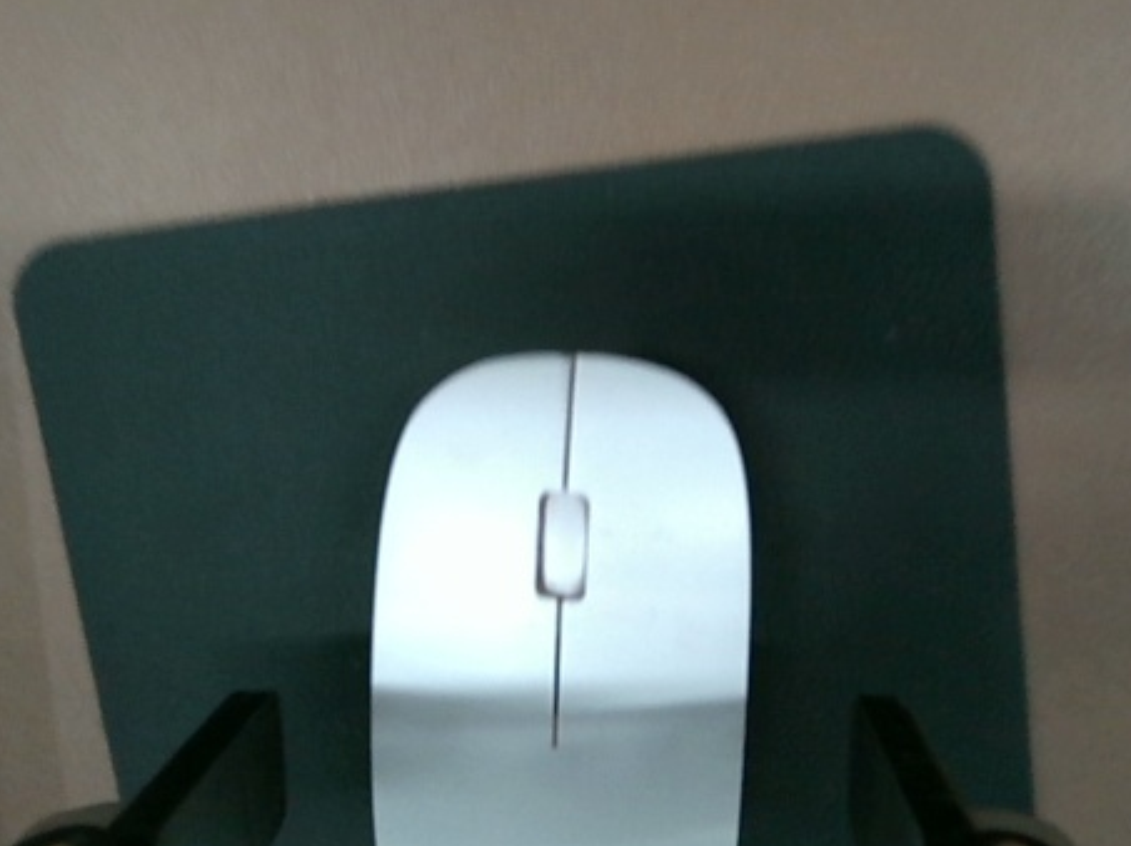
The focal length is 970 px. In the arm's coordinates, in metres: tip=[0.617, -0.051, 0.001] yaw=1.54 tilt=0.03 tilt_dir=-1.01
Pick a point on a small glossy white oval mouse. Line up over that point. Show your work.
Small glossy white oval mouse: pixel (560, 647)
Spot straight below the gripper: (566, 750)
Gap right in the picture ≈ 0.001 m
Gap up in the picture ≈ 0.024 m
Picture right, in the arm's axes = (cos(yaw), sin(yaw)) = (cos(1.54), sin(1.54)) = (0.031, 1.000)
Picture up, in the arm's axes = (-sin(yaw), cos(yaw)) = (-1.000, 0.031)
Move = gap right * picture right + gap up * picture up = 0.001 * (0.031, 1.000) + 0.024 * (-1.000, 0.031) = (-0.024, 0.002) m
Target = tip + move = (0.617, -0.051) + (-0.024, 0.002) = (0.593, -0.049) m
Length of the move = sqrt((-0.024)^2 + 0.002^2) = 0.024 m
Lined up before the move (within 0.02 m)? 0.024 >= 0.02, so no
